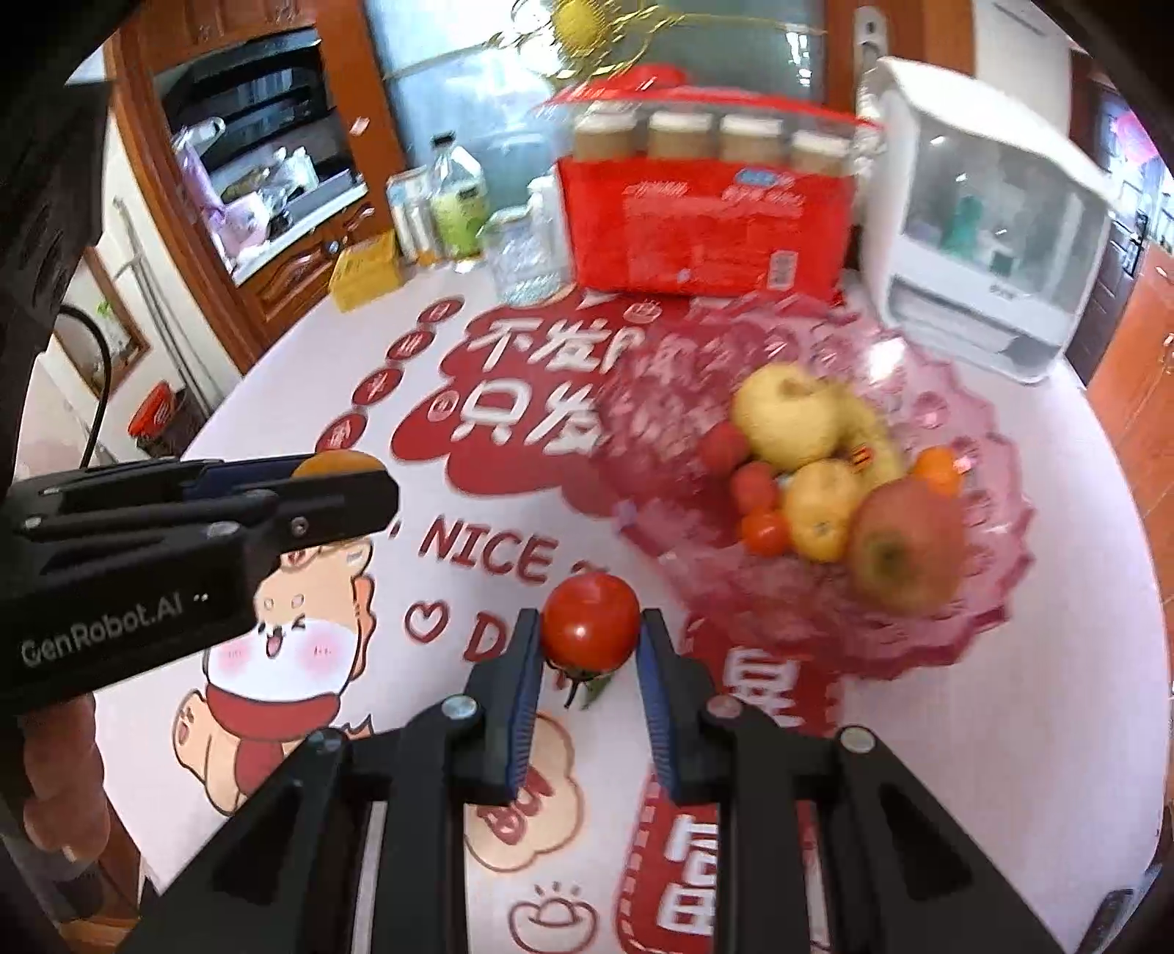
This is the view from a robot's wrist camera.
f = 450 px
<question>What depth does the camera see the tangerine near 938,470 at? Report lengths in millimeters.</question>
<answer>Its depth is about 203 mm.</answer>
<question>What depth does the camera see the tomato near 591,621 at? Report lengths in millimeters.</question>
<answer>Its depth is about 107 mm.</answer>
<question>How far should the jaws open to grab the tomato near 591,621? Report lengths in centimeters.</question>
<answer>Probably around 2.6 cm.</answer>
